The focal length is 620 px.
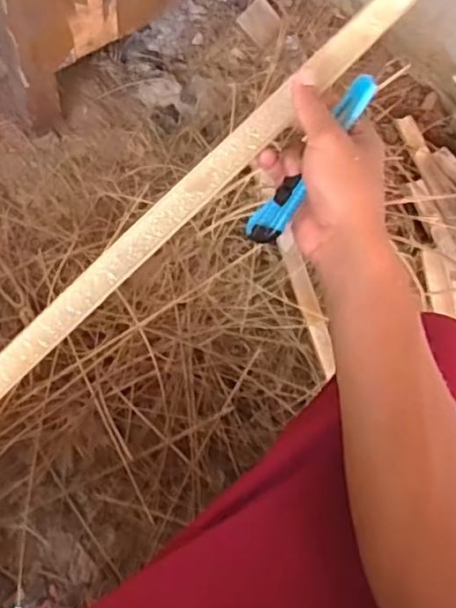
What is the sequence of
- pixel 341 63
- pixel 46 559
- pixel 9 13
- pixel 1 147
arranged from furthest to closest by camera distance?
pixel 1 147 → pixel 46 559 → pixel 9 13 → pixel 341 63

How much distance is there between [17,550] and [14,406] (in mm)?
174

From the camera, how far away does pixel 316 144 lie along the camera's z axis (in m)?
0.411

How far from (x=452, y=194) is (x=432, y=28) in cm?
23.4

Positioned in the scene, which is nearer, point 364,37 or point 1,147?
point 364,37

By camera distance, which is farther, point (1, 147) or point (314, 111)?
point (1, 147)

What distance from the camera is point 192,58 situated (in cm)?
102.0

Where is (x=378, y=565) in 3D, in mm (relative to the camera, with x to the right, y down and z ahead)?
(85, 151, 401)

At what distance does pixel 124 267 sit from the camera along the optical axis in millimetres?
415

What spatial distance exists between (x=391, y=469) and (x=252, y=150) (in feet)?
0.741

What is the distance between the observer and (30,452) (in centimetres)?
80.8

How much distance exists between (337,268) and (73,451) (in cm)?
52.6

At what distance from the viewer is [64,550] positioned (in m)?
0.803

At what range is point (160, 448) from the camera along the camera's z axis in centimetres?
78.7

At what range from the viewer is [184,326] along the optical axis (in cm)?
79.8

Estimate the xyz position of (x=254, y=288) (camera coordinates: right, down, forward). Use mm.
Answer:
(30, -24, 802)

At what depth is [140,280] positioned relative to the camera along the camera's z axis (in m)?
0.794

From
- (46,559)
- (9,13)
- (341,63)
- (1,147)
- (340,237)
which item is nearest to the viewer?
(340,237)

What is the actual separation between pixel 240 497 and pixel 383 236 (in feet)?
0.693

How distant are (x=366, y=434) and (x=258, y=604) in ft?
0.501

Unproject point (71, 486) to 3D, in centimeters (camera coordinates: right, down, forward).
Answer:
(-20.5, 23.0, 81.0)

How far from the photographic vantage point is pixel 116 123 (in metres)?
0.950
